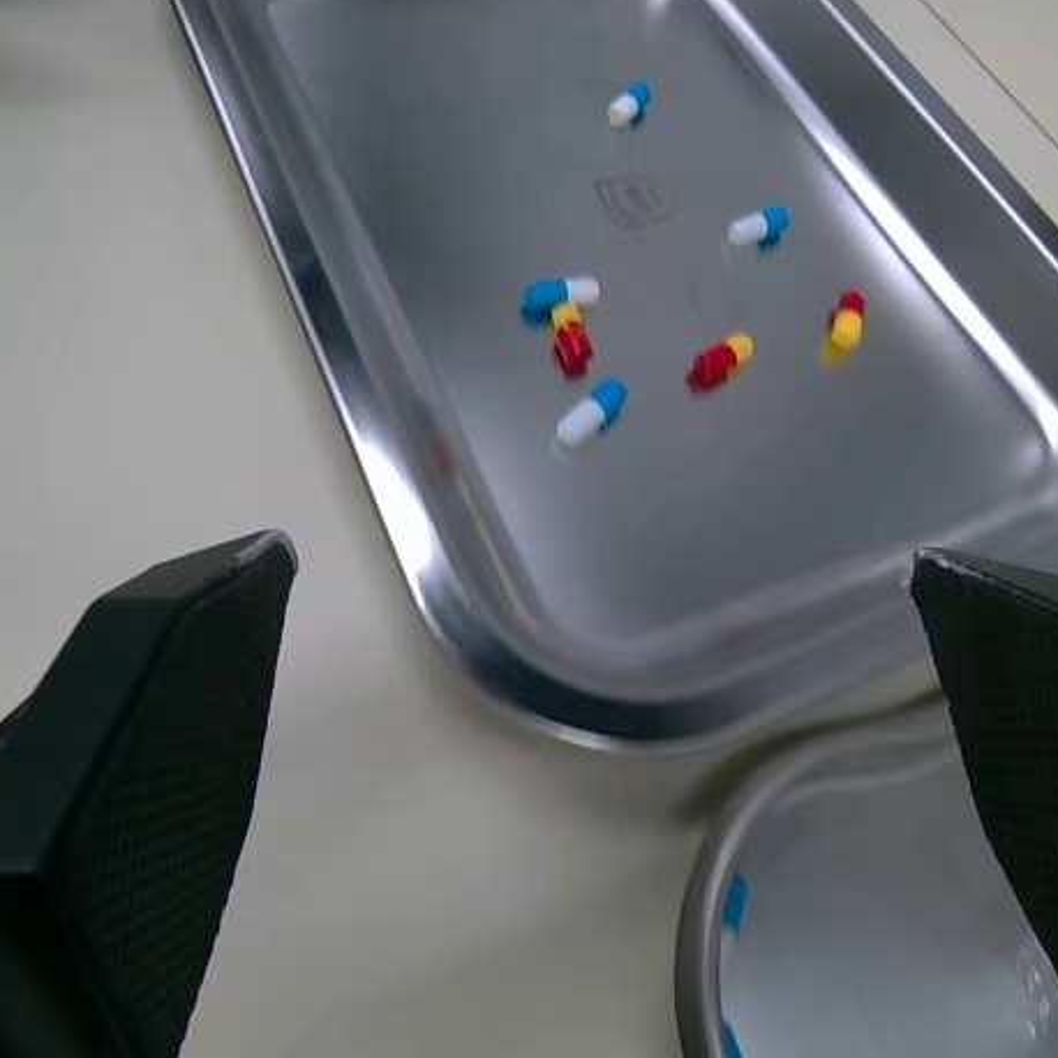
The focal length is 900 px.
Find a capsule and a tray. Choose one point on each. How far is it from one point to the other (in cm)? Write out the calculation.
Capsule: pixel (599, 405), depth ≈ 22.7 cm
Tray: pixel (677, 583), depth ≈ 21.1 cm
Gap across the image ≈ 4.7 cm
Depth gap = 22.7 − 21.1 = 1.6 cm
Total distance = √(gap across the image² + depth gap²) = √(4.7² + 1.6²) = 5.0 cm
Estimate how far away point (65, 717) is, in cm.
6.3
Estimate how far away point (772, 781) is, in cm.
18.0
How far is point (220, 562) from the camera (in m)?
0.087
